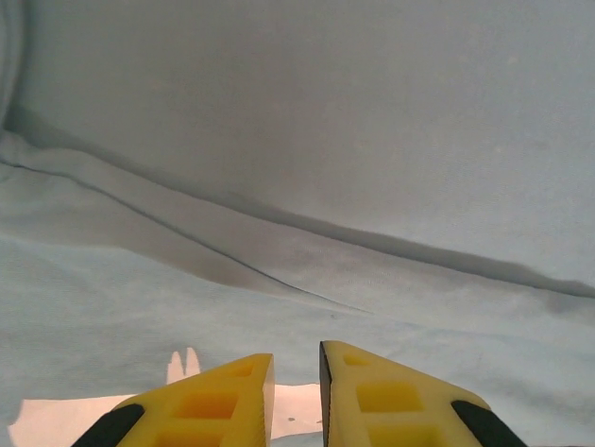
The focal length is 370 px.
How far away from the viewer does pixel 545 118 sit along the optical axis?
0.404ft

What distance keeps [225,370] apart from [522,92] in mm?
120

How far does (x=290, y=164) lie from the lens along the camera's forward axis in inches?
4.53

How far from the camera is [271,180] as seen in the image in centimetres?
11.6

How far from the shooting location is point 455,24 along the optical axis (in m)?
0.106

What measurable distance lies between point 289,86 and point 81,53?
0.180ft

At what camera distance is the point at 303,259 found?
129 millimetres

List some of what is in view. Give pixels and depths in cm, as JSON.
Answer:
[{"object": "white lettering", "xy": [51, 416], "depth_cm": 13.8}]

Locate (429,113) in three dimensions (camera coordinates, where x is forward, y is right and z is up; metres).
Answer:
(0.116, 0.041, 0.034)

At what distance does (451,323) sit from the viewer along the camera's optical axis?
154 millimetres

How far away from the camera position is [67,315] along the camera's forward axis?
0.404ft

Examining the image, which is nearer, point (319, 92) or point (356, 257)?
point (319, 92)

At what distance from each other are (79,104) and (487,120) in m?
0.122

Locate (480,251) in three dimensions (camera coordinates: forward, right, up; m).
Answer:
(0.141, 0.069, -0.011)

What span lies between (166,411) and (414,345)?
0.118m

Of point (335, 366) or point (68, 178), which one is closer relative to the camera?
point (335, 366)

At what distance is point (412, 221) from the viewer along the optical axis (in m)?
0.131
